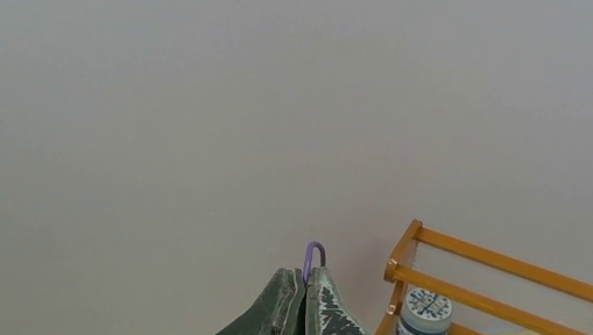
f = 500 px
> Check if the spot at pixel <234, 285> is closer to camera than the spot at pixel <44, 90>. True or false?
False.
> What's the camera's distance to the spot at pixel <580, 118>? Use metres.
About 0.674 m.
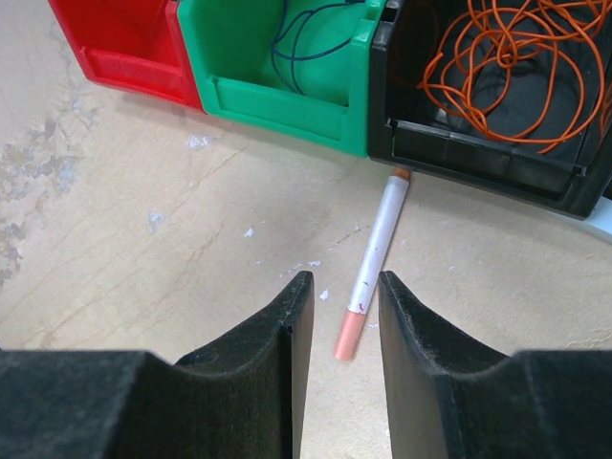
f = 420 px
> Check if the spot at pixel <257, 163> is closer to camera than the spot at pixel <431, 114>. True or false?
False.
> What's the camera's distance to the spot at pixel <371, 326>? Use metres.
About 0.255 m.
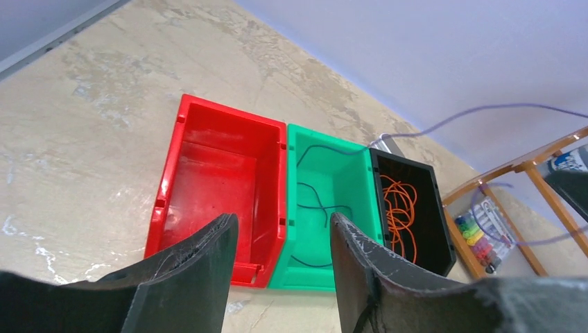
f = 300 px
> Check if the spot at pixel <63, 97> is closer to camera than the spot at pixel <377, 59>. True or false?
True.
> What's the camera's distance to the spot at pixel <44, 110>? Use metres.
About 0.316 m.
